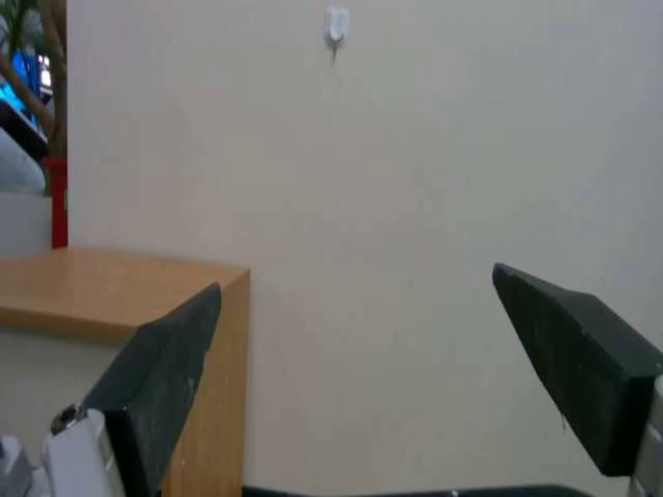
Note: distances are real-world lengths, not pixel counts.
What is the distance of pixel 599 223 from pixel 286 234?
610 millimetres

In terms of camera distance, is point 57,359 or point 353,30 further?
point 353,30

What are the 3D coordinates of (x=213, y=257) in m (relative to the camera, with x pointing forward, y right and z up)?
(0.698, -0.245, -0.007)

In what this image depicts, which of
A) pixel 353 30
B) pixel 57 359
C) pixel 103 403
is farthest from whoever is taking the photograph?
pixel 353 30

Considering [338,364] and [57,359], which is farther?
[338,364]

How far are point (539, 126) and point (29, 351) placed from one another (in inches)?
33.15

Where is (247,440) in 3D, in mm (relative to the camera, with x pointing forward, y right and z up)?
(733, -184, -307)

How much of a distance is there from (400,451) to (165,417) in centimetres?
72.2

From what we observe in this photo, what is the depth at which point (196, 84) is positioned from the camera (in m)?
0.667

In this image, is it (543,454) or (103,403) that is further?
(543,454)

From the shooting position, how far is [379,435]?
28.24 inches

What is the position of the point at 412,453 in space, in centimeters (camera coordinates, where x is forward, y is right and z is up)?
(71.7, 17.2, -32.2)

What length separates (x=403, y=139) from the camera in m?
0.653

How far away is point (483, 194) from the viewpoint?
25.77 inches

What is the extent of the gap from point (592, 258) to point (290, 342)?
2.013ft

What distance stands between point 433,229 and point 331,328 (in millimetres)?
256

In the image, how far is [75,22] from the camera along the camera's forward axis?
0.670 m

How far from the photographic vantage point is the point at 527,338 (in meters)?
0.107

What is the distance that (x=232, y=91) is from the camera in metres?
0.664

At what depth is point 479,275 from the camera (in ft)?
2.200

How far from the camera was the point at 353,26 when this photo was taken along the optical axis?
2.094 ft

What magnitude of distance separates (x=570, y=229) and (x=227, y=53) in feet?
2.358

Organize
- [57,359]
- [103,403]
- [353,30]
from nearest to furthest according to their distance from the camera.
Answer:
[103,403], [57,359], [353,30]
